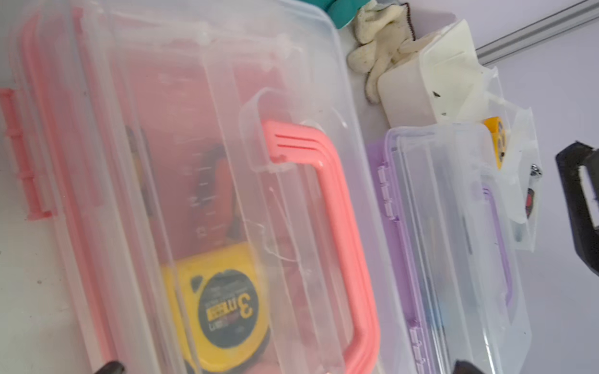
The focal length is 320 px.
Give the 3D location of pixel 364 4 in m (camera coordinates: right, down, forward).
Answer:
(0.083, -0.218, 0.422)

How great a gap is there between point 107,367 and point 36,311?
0.123 m

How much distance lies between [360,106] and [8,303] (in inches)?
15.24

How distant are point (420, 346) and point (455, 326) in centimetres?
3.9

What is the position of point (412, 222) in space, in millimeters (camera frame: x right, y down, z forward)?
(113, 34, 326)

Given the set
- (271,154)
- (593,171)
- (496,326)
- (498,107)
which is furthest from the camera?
(498,107)

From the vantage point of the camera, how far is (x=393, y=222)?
0.334m

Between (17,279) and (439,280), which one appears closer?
(17,279)

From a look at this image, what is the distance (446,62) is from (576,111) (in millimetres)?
312

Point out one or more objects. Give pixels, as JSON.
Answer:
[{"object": "yellow tape measure", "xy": [228, 312]}]

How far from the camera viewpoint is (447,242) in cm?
32.2

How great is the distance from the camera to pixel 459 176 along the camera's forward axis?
0.327m

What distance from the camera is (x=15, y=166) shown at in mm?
173

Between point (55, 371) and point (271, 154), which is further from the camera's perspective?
point (55, 371)

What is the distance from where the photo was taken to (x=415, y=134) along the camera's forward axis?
33.3 cm

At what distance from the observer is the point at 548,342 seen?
603mm

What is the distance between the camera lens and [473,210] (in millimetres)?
328

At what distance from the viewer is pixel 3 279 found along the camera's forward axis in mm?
163
